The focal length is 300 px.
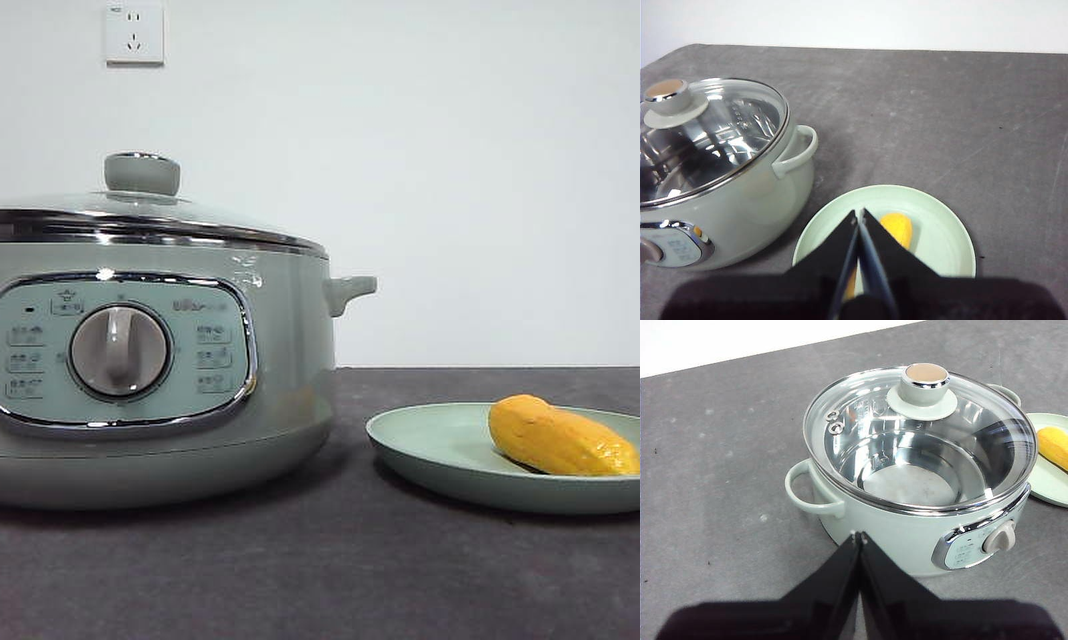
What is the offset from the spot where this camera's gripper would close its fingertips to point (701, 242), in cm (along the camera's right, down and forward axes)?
(-16.2, 6.0, 17.6)

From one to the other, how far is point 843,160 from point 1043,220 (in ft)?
0.954

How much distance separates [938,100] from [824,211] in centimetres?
32.9

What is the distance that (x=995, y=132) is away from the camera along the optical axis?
493 millimetres

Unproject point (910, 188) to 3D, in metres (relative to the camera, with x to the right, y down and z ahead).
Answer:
(0.068, 0.039, 0.396)

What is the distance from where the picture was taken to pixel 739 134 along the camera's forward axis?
464mm

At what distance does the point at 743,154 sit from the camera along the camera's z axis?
18.75 inches

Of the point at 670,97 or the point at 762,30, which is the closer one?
the point at 670,97

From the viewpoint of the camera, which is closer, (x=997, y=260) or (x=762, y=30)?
(x=997, y=260)

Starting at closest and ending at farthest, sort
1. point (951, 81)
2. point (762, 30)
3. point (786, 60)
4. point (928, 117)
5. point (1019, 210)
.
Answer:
point (1019, 210) → point (928, 117) → point (951, 81) → point (786, 60) → point (762, 30)

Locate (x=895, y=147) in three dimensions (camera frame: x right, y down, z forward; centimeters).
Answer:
(6.1, -1.9, 50.1)

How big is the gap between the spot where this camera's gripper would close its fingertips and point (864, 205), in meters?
0.274

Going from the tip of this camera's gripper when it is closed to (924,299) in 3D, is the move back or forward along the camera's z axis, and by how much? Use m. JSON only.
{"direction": "back", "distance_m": 0.081}

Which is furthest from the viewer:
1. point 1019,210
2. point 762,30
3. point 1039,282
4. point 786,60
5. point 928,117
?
point 762,30

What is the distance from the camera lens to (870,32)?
77.9cm

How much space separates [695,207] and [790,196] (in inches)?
4.11

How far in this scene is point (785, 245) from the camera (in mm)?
392

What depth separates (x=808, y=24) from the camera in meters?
0.834

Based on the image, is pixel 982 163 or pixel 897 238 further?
pixel 982 163

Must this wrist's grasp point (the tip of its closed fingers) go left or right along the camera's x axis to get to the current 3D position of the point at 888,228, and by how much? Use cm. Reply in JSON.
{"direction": "right", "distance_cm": 3.3}

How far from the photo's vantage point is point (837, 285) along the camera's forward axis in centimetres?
7.8

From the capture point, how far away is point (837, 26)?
0.804 m

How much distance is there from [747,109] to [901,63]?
1.338 feet

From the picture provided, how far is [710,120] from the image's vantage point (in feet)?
1.464

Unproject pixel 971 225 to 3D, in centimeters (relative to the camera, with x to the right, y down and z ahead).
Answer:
(13.9, 8.3, 37.5)

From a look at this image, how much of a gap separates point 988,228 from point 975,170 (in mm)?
100

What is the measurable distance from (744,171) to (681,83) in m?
0.140
